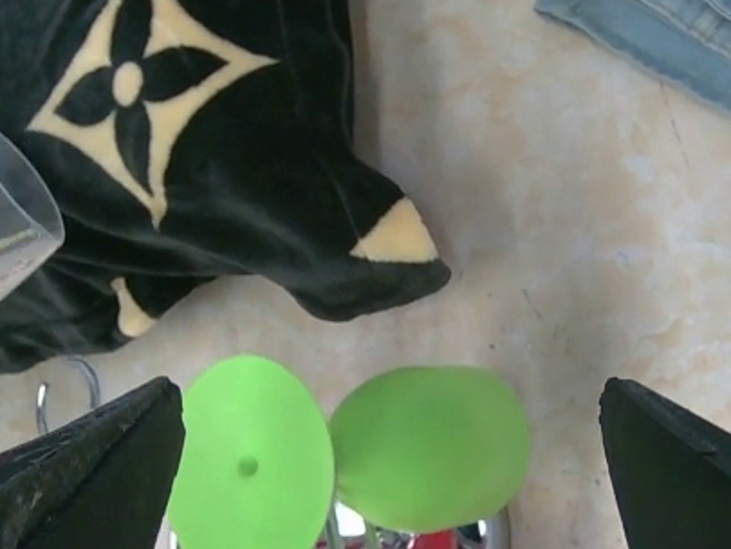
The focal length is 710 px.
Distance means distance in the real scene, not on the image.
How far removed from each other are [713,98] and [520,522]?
0.948 feet

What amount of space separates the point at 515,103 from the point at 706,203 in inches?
5.81

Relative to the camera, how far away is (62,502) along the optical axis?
98 mm

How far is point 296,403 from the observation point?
229 mm

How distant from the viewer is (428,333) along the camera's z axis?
49.9 centimetres

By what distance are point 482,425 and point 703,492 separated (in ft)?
0.775

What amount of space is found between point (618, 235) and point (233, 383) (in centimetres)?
29.1

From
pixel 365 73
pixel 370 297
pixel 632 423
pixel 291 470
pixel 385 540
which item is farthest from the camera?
pixel 365 73

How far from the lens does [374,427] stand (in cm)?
30.9

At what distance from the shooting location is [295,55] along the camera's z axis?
42.0 centimetres

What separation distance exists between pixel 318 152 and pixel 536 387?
204 millimetres

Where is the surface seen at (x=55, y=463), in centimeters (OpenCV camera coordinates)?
(-4.2, 2.6, 9.8)

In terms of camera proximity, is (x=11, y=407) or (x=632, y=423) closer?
(x=632, y=423)

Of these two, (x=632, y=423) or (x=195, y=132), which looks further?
(x=195, y=132)

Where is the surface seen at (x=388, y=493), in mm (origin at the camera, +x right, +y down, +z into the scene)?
(10, 95, 304)

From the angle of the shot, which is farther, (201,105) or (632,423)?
(201,105)

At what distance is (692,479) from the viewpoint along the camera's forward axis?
10.1 cm

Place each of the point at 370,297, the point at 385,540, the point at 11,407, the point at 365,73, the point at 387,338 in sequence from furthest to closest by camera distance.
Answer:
the point at 11,407 > the point at 365,73 > the point at 387,338 > the point at 385,540 > the point at 370,297

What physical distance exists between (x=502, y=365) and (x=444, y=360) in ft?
0.139

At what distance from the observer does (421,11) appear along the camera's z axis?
0.543 metres

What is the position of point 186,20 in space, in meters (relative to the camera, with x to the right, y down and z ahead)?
(-0.099, -0.141, 0.405)

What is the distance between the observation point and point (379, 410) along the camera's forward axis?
0.314 meters

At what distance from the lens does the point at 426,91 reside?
0.530m
